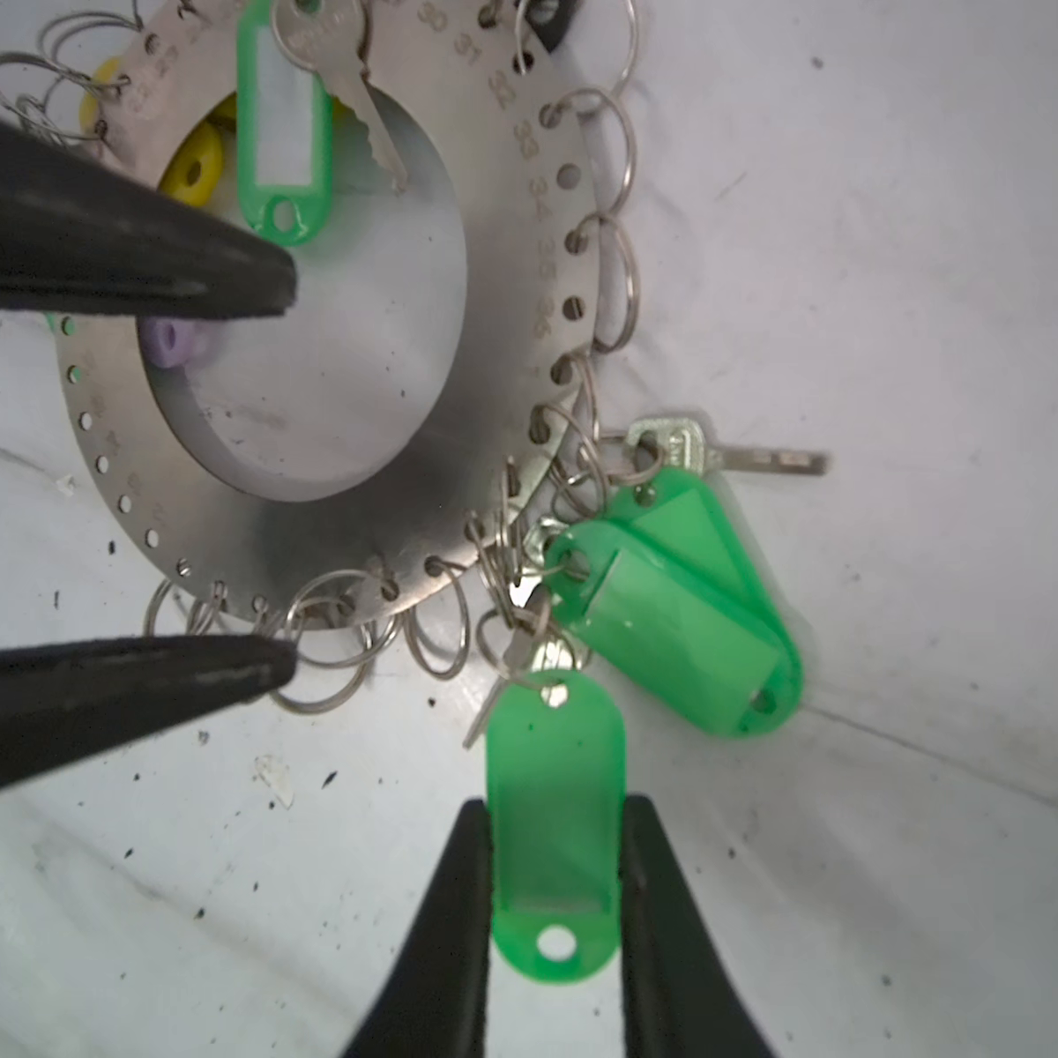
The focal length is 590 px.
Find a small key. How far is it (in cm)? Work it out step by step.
Position in the image: (681, 438)
Opposite edges: (629, 429), (802, 475)
Span in pixels = √((802 - 629)² + (475 - 429)²) = 179 px
Physical span ≈ 3.2 cm
Depth = focal length × physical span / span in pixels = 590 × 3.2 / 179 = 10.5 cm
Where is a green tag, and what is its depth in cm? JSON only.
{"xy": [551, 747], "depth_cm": 9.2}
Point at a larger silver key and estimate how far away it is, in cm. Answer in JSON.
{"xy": [322, 38], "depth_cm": 12.3}
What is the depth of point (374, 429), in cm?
13.1
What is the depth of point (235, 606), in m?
0.14
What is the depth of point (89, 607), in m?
0.16
